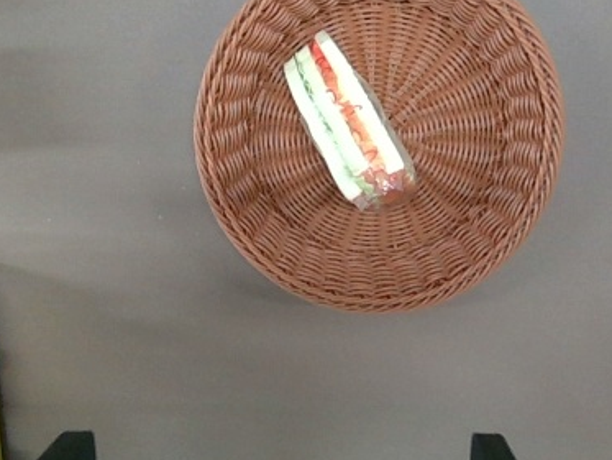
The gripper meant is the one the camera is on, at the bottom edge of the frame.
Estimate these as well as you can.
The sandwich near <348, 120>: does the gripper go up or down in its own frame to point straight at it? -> up
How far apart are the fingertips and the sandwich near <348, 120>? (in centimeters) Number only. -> 32.9
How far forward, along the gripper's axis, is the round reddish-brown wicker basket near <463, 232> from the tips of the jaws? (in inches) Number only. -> 15.7
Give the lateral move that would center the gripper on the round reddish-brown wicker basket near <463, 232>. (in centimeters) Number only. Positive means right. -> +12.6
